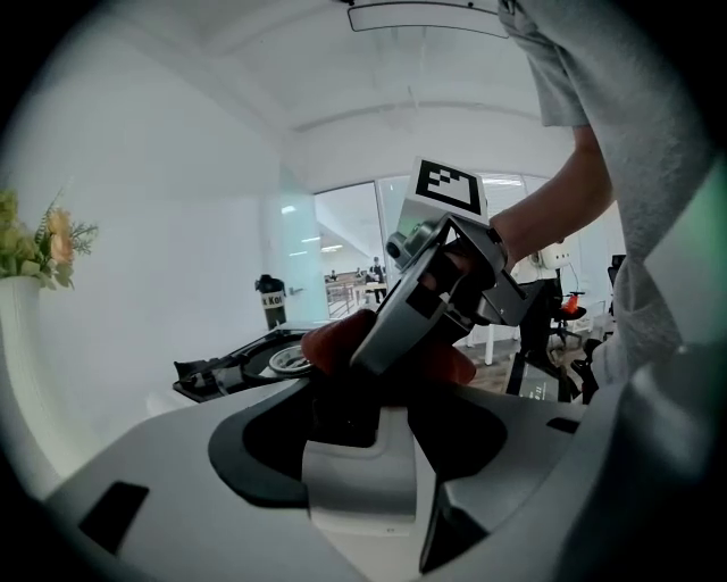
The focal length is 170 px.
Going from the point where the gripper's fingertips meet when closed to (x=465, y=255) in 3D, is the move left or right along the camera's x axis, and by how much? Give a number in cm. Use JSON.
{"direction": "right", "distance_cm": 6.7}

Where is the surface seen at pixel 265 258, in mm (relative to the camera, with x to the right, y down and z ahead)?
(-789, -296, 1267)

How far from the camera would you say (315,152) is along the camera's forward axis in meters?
1.867

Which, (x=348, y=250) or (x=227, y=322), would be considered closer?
(x=227, y=322)

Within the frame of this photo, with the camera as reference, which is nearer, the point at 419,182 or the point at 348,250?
the point at 419,182

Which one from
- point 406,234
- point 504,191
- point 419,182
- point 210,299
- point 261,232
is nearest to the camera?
point 419,182

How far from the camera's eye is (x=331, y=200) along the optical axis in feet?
7.281

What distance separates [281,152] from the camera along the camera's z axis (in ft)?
4.639

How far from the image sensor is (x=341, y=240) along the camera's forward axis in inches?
93.76

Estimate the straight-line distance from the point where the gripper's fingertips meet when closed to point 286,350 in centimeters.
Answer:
15.6

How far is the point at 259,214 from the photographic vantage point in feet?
3.901

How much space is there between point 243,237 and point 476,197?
1.367 meters

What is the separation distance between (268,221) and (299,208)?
0.596 meters

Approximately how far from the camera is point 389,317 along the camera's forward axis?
10.5 centimetres

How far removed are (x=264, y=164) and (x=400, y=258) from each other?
1.776 metres

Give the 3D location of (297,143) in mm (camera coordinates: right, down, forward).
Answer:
(-866, -1999, 1749)

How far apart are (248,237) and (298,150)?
1.611m

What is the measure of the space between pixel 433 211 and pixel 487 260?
0.165 ft

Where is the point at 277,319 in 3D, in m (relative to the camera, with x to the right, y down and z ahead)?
(-0.295, 0.087, 0.559)

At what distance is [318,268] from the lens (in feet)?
7.216

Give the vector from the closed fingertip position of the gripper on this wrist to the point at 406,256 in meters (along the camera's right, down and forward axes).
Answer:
(0.033, -0.090, 0.048)

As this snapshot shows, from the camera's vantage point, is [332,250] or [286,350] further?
[332,250]

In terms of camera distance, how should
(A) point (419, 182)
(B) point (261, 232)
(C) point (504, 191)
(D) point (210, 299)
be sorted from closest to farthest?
(A) point (419, 182) < (D) point (210, 299) < (B) point (261, 232) < (C) point (504, 191)

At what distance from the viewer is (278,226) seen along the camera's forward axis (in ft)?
4.718

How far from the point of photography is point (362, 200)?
2161mm

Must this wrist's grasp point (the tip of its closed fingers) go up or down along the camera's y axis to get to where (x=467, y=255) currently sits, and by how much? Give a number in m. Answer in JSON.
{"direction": "up", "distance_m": 0.082}

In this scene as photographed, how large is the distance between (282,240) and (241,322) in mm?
846
